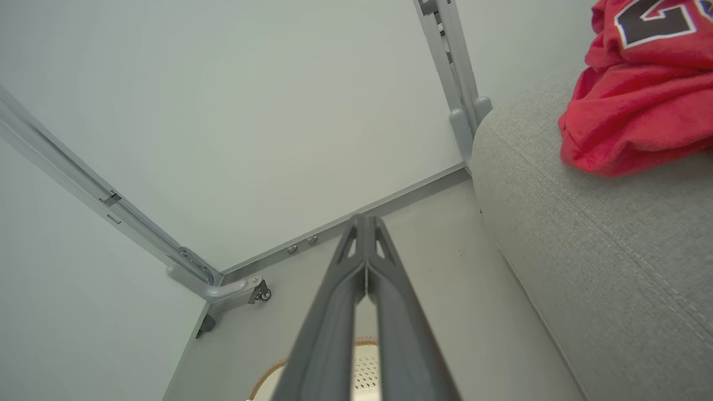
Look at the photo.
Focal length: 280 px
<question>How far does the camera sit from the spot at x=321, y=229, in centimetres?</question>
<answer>86.4 cm</answer>
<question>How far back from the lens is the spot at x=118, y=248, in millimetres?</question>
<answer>665 mm</answer>
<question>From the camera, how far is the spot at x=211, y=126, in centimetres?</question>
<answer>66.5 cm</answer>
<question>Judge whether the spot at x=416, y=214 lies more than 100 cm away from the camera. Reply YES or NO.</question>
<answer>NO</answer>
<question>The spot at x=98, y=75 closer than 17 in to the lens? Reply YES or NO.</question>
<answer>NO</answer>
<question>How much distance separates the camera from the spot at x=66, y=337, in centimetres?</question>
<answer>51.0 cm</answer>
